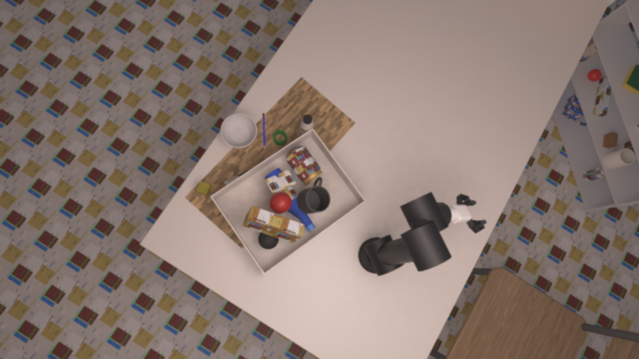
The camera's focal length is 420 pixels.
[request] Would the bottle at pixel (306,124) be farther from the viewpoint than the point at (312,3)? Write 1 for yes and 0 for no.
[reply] 0
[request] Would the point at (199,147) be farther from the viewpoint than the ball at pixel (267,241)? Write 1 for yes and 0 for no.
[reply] 1
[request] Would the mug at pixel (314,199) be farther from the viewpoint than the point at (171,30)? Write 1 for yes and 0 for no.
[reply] 0
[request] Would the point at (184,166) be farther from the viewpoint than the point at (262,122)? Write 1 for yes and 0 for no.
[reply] 1
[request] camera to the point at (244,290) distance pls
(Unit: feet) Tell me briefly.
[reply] 4.5 ft.
